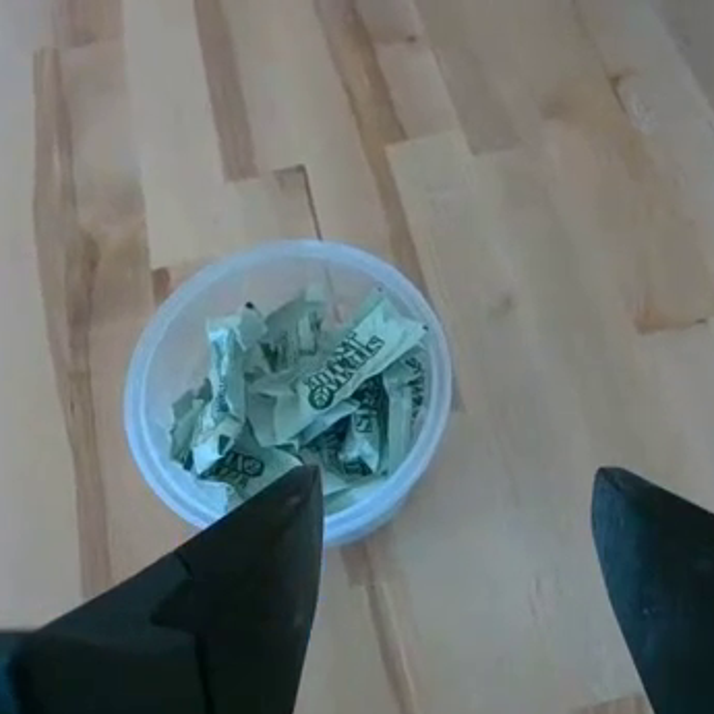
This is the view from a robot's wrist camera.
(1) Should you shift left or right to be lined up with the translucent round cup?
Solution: left
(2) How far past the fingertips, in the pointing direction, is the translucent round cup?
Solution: 13.8 centimeters
